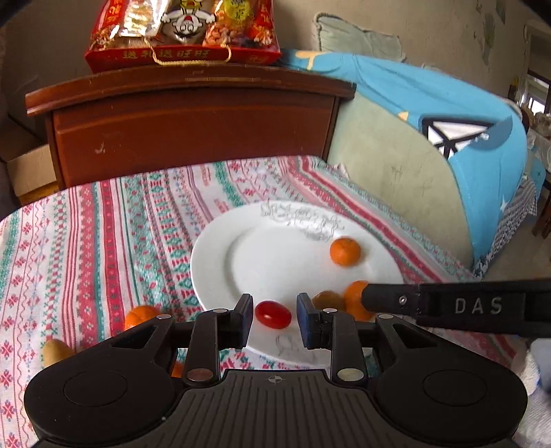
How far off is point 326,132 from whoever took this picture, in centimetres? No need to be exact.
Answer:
Approx. 43 centimetres
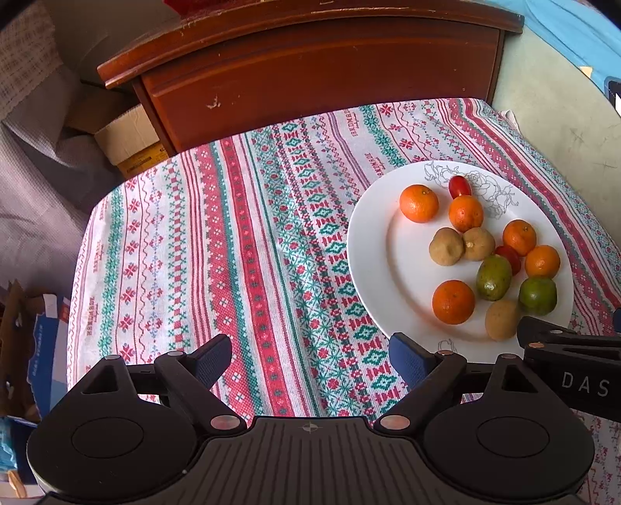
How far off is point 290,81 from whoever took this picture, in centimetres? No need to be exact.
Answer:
Approx. 26 centimetres
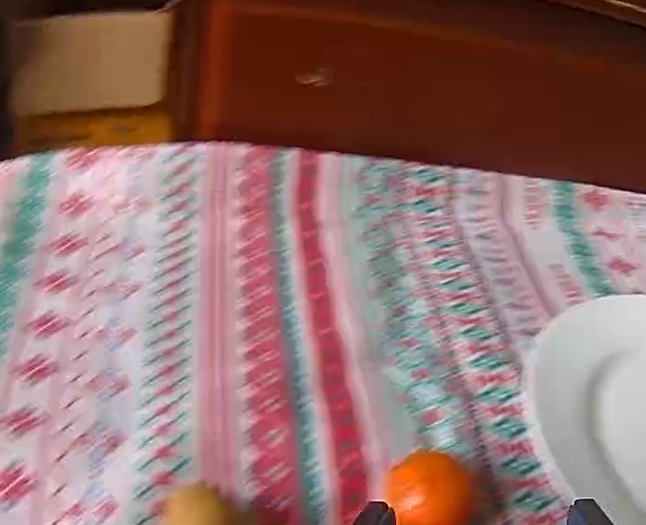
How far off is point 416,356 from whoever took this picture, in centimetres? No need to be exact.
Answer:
Approx. 30 centimetres
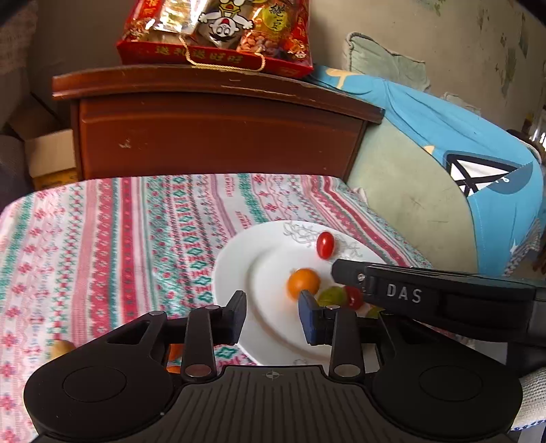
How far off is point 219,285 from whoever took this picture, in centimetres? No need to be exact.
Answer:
Approx. 21 centimetres
